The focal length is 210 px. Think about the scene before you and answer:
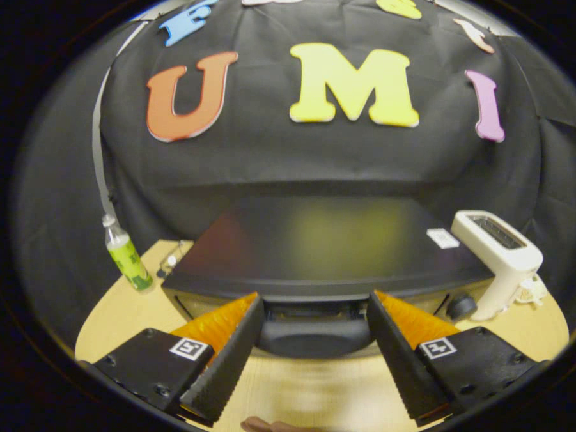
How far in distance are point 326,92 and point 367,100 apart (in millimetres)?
106

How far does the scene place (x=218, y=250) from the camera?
8.20 inches

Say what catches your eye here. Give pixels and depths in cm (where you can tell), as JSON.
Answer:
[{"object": "table", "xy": [113, 316]}, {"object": "small white sticker", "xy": [443, 238], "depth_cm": 19.1}]

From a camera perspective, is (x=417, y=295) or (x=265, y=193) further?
(x=265, y=193)

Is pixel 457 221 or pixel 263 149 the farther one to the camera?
pixel 263 149

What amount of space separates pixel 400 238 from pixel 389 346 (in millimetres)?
153

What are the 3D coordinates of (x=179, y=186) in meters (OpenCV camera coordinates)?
(-0.312, -0.095, 0.535)

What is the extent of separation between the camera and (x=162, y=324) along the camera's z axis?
0.947 feet

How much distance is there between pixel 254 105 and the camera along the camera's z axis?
0.453 metres

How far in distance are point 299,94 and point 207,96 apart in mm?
246

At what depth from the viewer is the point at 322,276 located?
0.162 meters

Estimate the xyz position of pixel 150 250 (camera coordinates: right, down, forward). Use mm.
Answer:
(-432, 114, 540)

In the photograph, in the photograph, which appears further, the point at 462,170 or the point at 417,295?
the point at 462,170

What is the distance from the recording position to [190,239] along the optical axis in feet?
1.975

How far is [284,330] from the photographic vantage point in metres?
0.127

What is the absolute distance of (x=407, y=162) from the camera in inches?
18.06

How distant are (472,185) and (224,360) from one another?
74.5 cm

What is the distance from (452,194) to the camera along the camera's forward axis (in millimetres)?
478
